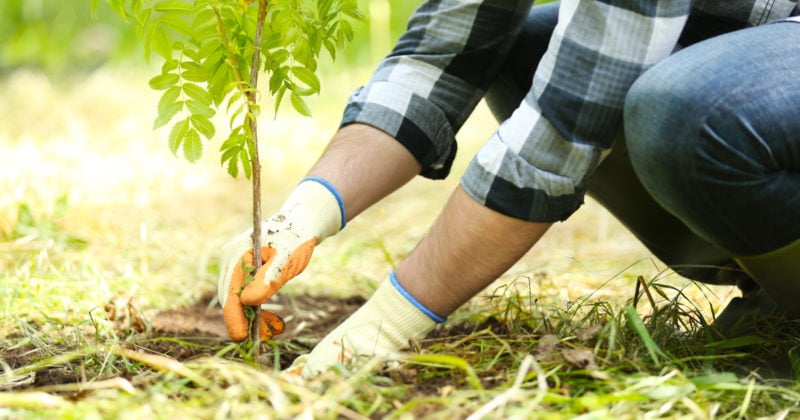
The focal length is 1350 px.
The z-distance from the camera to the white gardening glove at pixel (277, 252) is 1.5 meters.
